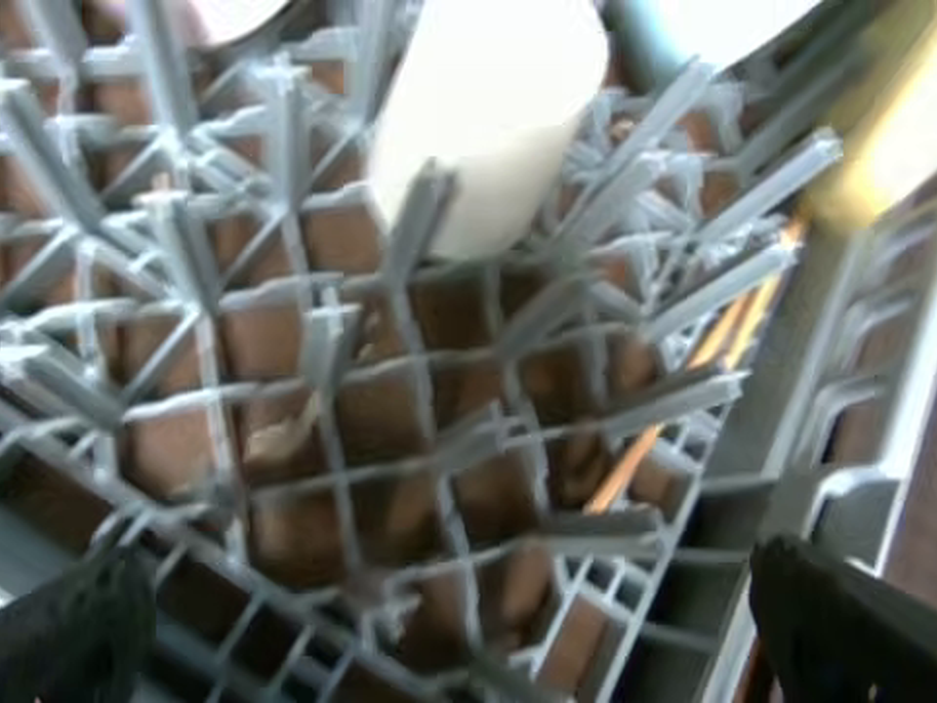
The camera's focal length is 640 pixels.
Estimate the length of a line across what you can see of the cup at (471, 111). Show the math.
Physical size ≈ 5.9 cm
Edges: (394, 81), (564, 149)
Size in pixels = √((564 − 394)² + (149 − 81)²) = 183 px
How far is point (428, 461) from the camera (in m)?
0.239
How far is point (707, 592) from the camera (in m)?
0.223
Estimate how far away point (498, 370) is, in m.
0.262
